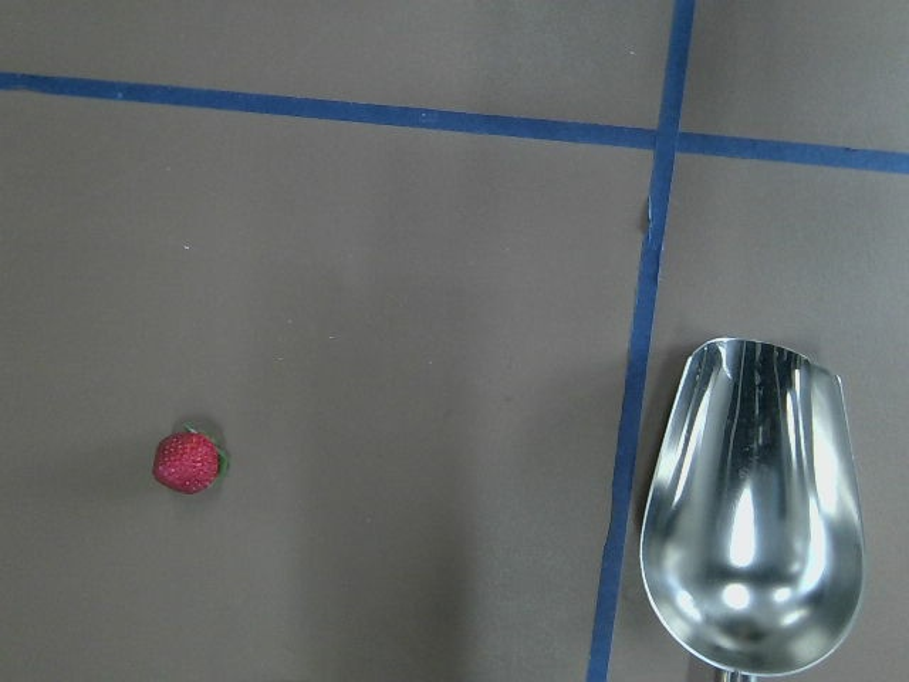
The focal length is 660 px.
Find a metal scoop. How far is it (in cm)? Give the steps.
Position in the image: (753, 546)
Opposite edges: (646, 510), (858, 510)
Size in pixels = 858 - 646 = 212 px
True size: about 9.5 cm
Distance from the camera = focal length * true size / size in pixels = 660 * 9.5 / 212 = 29.6 cm
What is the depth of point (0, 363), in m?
0.36
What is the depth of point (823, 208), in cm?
31.7
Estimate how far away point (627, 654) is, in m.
0.33
